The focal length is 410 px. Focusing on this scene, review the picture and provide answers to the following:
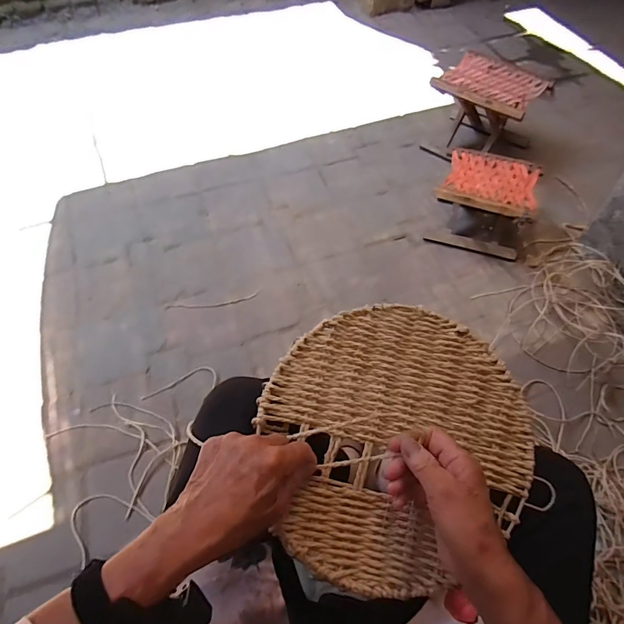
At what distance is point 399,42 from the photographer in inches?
85.97

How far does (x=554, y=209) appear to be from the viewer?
1.39m

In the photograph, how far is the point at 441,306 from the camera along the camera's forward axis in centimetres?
118.3

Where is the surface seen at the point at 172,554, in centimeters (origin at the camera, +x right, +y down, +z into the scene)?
(-9.6, 17.0, 27.7)

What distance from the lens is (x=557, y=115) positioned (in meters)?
1.81

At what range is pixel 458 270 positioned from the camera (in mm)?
1223

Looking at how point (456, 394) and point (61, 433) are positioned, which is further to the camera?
point (61, 433)

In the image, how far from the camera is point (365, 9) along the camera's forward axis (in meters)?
2.27

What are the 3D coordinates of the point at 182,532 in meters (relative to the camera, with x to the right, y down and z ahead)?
(-0.091, 0.159, 0.285)

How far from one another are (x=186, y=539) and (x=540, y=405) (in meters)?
0.96

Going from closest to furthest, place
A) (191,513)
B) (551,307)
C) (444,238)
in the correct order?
1. (191,513)
2. (551,307)
3. (444,238)

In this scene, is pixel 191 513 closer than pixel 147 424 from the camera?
Yes

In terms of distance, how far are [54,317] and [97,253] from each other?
0.24 m

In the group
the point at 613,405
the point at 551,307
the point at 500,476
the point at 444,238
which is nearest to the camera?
the point at 500,476

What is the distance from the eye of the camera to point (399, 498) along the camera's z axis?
35.3 cm

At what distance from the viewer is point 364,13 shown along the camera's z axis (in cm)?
229.7

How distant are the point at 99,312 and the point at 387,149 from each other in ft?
3.65

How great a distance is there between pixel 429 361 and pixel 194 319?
0.85m

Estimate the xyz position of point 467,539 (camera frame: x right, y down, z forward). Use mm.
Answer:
(118, 174, 284)

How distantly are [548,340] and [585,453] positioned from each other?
32.3cm

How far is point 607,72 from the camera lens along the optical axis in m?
1.99

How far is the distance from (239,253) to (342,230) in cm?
33.0
